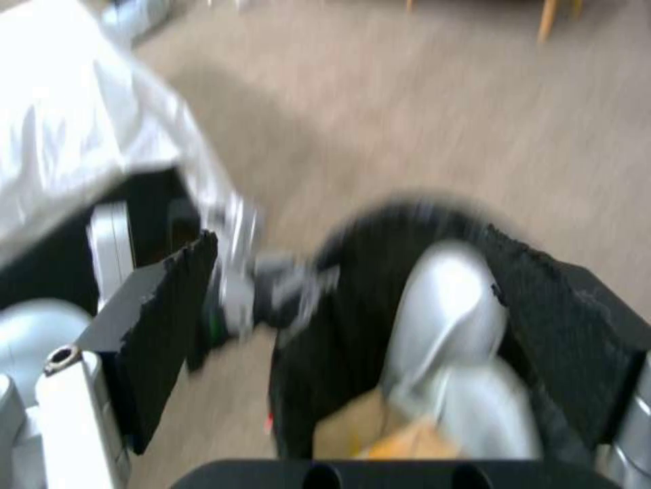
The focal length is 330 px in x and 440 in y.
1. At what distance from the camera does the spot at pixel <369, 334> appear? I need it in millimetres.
412 millimetres
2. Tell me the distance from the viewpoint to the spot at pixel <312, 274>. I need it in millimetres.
356 millimetres
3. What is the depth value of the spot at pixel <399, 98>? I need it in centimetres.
125.0 centimetres
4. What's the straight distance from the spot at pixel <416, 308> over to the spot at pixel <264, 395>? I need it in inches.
18.6 inches
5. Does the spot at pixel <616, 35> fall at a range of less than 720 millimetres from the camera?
No
